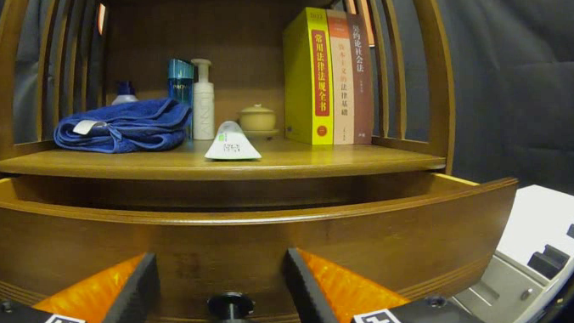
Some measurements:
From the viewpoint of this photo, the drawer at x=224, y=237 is 6 in away.
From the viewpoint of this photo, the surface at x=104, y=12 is 17 in away.
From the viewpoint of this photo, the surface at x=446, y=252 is 8 in away.
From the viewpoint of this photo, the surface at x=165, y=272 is 6 in away.
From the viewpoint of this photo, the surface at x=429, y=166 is 12 in away.
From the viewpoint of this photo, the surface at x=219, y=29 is 21 in away.
